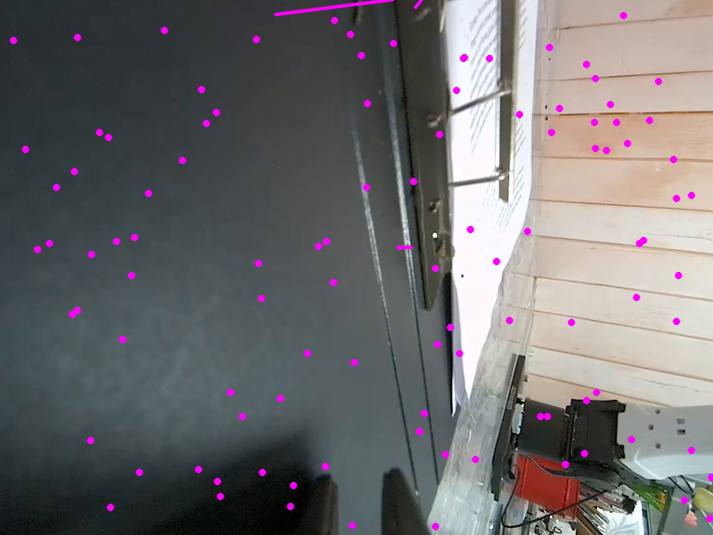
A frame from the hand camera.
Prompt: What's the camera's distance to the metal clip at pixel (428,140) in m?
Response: 0.106

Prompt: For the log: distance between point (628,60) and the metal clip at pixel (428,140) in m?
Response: 0.692

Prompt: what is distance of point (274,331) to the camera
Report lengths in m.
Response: 0.073

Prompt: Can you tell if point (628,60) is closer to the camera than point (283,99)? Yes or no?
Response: no

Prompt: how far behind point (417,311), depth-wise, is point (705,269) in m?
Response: 0.546

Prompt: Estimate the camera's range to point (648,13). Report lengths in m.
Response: 0.586

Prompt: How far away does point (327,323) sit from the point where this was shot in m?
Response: 0.089

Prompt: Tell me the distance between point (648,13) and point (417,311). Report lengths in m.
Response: 0.695

